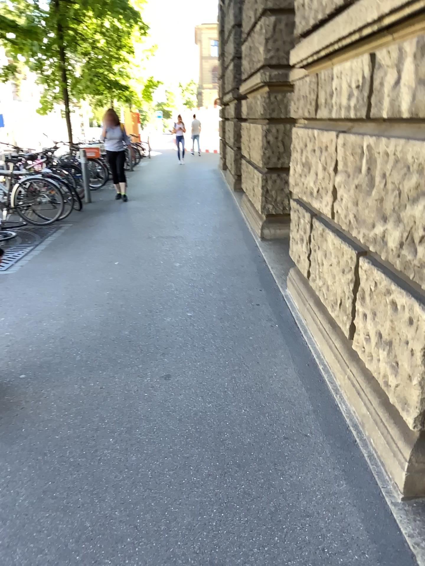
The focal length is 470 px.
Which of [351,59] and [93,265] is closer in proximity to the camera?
[351,59]

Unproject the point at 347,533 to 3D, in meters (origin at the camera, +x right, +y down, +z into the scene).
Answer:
(0.46, 0.85, 1.60)

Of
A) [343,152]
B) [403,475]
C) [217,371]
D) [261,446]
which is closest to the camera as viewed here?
[403,475]

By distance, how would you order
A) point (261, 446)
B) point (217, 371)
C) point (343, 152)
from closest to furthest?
1. point (261, 446)
2. point (343, 152)
3. point (217, 371)

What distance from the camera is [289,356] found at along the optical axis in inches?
110

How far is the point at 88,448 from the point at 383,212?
1587 millimetres

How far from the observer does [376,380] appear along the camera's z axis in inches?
75.2

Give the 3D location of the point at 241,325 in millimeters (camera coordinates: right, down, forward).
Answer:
(192, 301, 3244)

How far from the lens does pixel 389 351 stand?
1755mm

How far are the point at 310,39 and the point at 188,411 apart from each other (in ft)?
7.02

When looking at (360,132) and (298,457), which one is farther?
(360,132)

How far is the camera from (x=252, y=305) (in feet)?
11.7

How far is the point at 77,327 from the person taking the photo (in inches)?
131

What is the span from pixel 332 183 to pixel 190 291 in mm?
1784

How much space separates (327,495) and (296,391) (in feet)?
2.33

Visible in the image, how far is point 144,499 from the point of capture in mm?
1789

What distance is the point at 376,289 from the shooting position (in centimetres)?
187

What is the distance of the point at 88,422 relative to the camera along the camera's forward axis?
2271mm

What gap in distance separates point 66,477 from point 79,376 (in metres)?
0.81

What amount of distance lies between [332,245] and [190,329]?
46.9 inches

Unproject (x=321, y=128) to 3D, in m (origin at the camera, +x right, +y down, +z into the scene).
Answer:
(0.60, -0.85, 2.61)

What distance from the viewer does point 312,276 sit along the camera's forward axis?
2992mm

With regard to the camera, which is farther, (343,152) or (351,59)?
(343,152)
